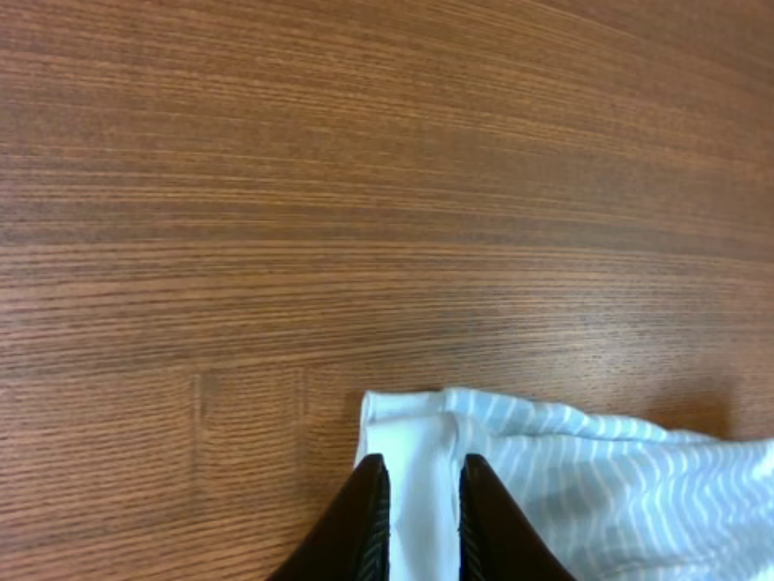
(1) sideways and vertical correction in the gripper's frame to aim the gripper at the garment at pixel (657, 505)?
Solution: 11.1 cm right, 13.1 cm down
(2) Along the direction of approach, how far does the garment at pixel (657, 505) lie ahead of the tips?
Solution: 11.2 cm
